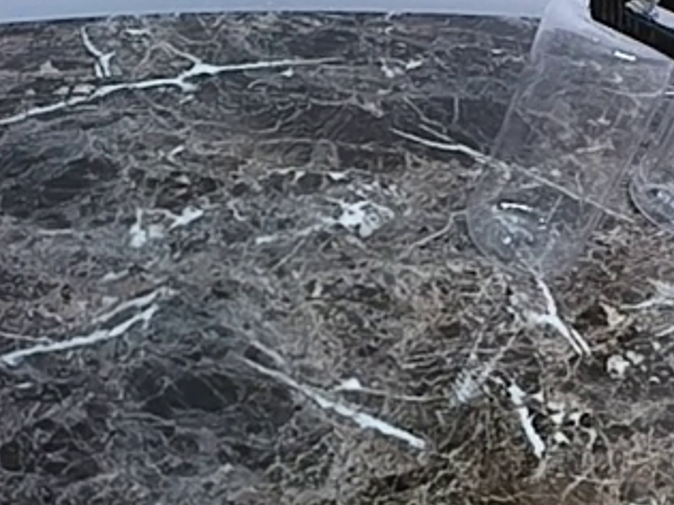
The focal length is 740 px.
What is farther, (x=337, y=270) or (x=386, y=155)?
(x=386, y=155)

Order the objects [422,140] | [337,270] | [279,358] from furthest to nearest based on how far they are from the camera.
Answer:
[422,140] > [337,270] > [279,358]

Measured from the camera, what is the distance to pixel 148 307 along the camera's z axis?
32.2 cm

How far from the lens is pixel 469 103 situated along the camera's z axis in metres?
0.517

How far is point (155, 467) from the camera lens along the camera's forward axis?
26.6cm

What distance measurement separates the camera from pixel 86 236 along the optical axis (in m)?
0.344

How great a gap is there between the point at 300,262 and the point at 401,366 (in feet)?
0.247

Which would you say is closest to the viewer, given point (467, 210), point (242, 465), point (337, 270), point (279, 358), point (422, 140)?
point (242, 465)

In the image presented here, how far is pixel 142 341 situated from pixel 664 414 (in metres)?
0.254

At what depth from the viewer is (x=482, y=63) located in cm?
56.8

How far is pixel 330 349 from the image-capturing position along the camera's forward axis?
327mm

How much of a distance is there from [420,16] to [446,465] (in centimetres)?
43.1

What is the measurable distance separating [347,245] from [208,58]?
0.632ft

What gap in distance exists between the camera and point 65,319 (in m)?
0.305

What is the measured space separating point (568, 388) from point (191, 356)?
17.8 centimetres

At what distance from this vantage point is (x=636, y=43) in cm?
29.9

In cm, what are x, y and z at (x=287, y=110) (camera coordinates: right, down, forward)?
(-3.1, -9.0, 46.0)

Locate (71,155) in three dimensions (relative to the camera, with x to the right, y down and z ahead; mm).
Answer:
(-146, -53, 384)

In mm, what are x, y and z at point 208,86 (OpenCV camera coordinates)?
(-82, -107, 460)

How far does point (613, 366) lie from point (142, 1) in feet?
1.420

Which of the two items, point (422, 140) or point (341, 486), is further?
point (422, 140)

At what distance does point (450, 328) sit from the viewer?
353 mm

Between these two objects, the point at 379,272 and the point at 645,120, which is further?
the point at 379,272
